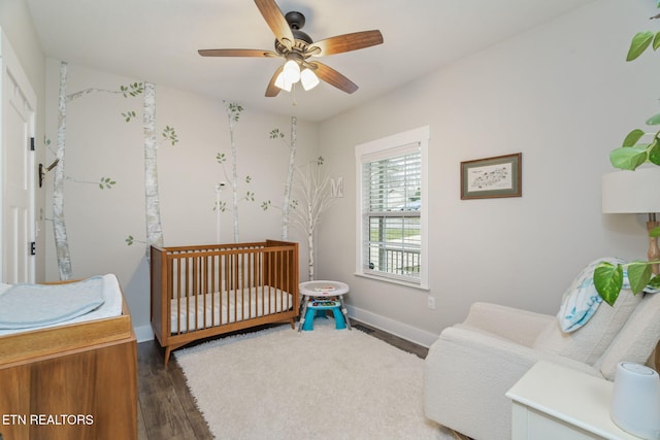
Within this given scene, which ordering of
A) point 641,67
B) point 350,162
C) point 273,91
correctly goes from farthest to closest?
point 350,162 → point 273,91 → point 641,67

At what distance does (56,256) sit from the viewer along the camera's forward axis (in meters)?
2.59

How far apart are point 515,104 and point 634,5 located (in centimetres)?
71

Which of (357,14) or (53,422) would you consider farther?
(357,14)

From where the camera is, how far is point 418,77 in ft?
9.26

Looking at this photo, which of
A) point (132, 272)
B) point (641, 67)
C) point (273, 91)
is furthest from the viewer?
point (132, 272)

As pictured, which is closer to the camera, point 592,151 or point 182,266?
point 592,151

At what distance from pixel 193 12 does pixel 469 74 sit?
2.02m

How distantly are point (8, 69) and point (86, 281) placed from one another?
1.10 meters

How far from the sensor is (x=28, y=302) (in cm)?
98

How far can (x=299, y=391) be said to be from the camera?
2033 mm

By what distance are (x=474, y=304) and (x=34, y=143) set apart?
3135 mm

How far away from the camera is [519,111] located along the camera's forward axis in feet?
7.18

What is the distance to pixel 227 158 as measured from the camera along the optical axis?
3430 millimetres

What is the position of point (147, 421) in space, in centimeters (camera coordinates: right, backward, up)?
(-102, -175, -113)

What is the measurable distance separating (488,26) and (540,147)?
0.88 meters

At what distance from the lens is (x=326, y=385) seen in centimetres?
210

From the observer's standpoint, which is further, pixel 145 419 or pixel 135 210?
pixel 135 210

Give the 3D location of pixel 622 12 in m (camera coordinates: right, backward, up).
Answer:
(1.64, -1.76, 1.16)

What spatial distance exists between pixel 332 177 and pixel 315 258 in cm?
108

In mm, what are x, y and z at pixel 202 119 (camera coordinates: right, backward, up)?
(-1324, -3258, 1051)

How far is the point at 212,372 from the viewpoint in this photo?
2277 millimetres

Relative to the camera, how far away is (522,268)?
7.18ft
